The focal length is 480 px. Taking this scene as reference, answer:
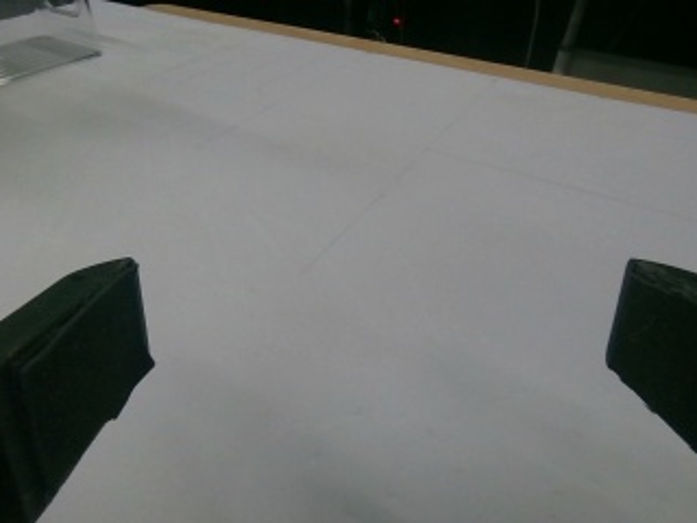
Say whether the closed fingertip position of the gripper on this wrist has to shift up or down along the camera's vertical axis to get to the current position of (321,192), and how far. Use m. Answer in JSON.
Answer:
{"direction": "up", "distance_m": 0.043}

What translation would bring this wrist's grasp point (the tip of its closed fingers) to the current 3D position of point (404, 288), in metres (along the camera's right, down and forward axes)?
(0.017, 0.005, 0.084)

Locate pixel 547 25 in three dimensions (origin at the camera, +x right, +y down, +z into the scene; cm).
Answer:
(58.0, -69.0, 138.6)

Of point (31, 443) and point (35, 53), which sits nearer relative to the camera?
point (31, 443)

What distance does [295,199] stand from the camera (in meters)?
0.245

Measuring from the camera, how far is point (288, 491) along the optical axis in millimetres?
133

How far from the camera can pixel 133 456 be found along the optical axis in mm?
138

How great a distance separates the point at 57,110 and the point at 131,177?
0.120 metres

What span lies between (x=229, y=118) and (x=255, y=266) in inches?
6.07

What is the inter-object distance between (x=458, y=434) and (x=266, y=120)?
0.240 m

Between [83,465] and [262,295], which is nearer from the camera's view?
[83,465]

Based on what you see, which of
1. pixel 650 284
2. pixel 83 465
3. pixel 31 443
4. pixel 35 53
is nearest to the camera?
pixel 31 443

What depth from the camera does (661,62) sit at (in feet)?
4.294

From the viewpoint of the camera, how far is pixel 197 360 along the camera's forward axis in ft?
0.542

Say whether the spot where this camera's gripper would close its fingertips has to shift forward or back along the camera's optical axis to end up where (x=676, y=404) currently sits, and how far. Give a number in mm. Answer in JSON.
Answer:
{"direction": "back", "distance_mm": 33}

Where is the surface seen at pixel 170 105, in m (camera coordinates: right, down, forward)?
(-0.126, -0.111, 0.332)

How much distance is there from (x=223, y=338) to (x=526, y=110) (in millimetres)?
275

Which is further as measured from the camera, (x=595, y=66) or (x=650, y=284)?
(x=595, y=66)

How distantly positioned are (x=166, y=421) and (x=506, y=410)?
109 millimetres

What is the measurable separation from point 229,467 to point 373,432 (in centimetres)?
4.4

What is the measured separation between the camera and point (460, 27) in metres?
1.536

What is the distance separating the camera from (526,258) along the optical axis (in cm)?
21.4

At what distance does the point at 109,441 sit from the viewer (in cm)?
14.1

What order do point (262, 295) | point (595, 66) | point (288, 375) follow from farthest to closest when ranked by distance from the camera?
point (595, 66), point (262, 295), point (288, 375)

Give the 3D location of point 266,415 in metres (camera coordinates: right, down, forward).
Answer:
(-0.026, 0.049, 0.150)

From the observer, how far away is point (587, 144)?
0.984 ft

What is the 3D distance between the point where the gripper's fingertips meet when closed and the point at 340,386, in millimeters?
60
